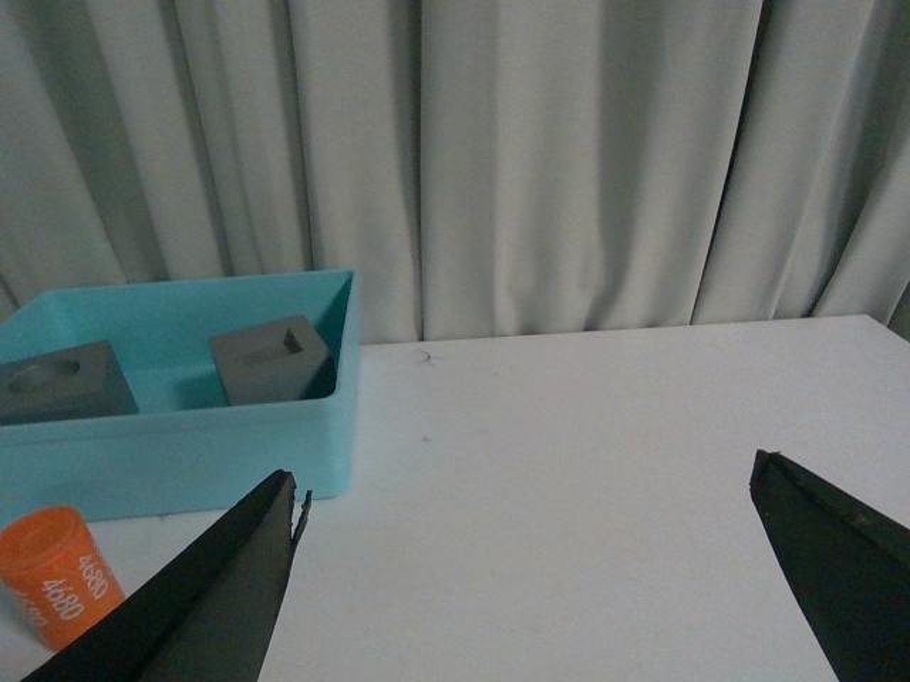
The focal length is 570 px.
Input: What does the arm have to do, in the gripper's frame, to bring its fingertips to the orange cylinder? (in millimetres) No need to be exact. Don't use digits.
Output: Two hundred thirty-two millimetres left, one hundred ninety-six millimetres down and one hundred thirty-two millimetres forward
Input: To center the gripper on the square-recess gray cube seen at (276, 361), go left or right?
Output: Left
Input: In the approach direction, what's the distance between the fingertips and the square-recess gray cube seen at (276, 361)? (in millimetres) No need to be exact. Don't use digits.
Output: Three hundred twenty-five millimetres
